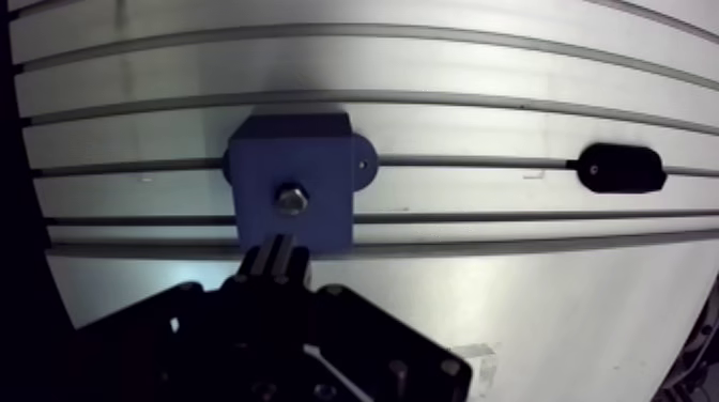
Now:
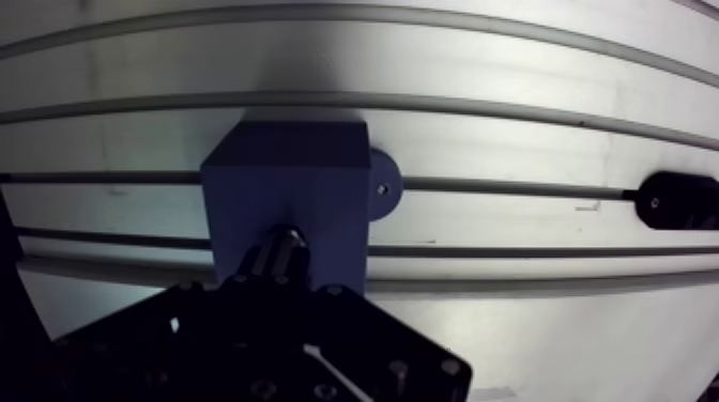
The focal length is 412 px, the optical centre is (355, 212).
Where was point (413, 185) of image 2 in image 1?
[387, 162]
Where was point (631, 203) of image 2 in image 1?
[573, 171]
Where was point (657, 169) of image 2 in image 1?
[593, 141]
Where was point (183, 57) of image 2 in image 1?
[204, 66]
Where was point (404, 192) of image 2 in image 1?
[381, 168]
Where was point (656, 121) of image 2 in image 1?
[587, 101]
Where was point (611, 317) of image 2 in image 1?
[570, 274]
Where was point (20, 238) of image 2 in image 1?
[49, 228]
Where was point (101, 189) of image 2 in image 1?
[130, 178]
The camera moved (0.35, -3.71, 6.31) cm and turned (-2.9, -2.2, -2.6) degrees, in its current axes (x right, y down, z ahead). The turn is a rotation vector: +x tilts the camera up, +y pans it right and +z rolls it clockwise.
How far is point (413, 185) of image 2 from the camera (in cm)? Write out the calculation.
Match in image 1: (387, 162)
Lens distortion: small
Without the rotation = (387, 162) rotated by (2.9, 2.2, 2.6) degrees = (406, 142)
Shift in y = 142 - 185 = -43 px
Pixels from centre = 142 - 212 = -70 px
Depth = (focal length × move down - pixels from centre × move ahead) / shift = (412 × (-3.71) - (-70) × 6.31) / (-43) = (-1528.52 - (-441.7)) / (-43) = -1086.82 / (-43) = 25.3 cm
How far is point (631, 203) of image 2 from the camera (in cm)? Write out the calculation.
Match in image 1: (573, 171)
Lens distortion: too large to triangulate
Estimated depth ≈ 25.5 cm
